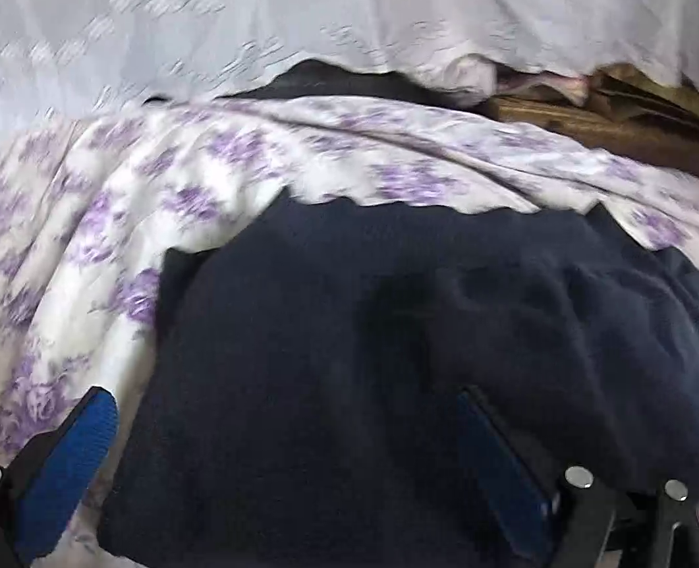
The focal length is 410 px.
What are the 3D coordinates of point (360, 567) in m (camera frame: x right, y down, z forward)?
(0.008, 0.094, 0.112)

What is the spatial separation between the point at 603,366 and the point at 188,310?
0.677 feet

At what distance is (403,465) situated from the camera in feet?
0.467

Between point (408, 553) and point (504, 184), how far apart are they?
285 mm

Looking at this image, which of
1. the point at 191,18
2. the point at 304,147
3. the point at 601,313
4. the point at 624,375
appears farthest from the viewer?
the point at 191,18

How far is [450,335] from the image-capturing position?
179 mm

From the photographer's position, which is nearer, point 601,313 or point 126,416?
point 126,416

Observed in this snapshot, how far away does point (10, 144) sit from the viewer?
40.2 cm

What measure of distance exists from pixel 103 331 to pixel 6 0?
611mm

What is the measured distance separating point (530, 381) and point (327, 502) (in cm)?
9.5

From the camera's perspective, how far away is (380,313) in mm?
203

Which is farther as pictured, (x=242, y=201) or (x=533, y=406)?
(x=242, y=201)

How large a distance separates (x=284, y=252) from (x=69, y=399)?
5.11 inches

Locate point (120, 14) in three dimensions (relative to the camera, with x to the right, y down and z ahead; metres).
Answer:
(-0.299, -0.379, 0.401)

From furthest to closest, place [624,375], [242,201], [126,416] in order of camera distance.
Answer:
[242,201] → [624,375] → [126,416]

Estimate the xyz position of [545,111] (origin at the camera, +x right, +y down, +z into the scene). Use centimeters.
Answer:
(27.8, -23.1, 47.6)

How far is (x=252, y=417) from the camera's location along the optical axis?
0.153m

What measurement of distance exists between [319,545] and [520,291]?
0.151 meters

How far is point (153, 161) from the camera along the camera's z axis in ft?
1.024

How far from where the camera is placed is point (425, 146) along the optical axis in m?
0.352

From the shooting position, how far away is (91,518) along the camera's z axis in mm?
110

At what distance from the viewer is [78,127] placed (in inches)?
15.15

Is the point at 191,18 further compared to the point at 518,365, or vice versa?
the point at 191,18
